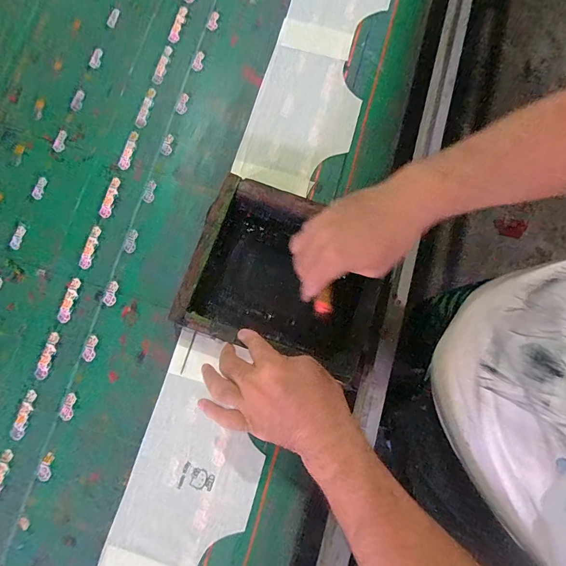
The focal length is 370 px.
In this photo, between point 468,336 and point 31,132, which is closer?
point 468,336

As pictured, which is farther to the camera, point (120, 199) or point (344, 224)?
point (120, 199)

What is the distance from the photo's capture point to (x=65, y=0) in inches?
23.44

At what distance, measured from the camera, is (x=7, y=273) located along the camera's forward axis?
50.7cm

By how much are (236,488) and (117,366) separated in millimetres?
217

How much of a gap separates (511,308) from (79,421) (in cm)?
51.5

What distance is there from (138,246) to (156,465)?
0.288 m

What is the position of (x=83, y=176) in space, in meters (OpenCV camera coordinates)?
(-0.290, -0.154, 0.536)

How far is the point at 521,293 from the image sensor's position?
1.148 feet

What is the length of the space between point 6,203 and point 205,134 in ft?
0.982

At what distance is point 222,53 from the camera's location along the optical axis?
0.574 meters

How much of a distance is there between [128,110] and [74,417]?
17.50 inches

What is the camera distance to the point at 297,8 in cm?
58.5

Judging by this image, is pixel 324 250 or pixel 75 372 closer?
pixel 324 250

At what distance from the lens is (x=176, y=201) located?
0.529 meters

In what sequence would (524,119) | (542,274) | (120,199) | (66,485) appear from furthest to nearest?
(120,199)
(66,485)
(542,274)
(524,119)

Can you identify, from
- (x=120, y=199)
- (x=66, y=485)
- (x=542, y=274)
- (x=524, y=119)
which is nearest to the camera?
(x=524, y=119)

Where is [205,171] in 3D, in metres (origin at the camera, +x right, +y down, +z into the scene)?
(-0.113, -0.162, 0.537)

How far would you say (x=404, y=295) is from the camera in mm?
519

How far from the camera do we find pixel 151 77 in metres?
0.566

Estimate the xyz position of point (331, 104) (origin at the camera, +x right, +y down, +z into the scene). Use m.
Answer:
(0.074, -0.270, 0.558)

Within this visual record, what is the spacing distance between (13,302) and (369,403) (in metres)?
0.498

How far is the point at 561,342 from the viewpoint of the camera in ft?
0.955
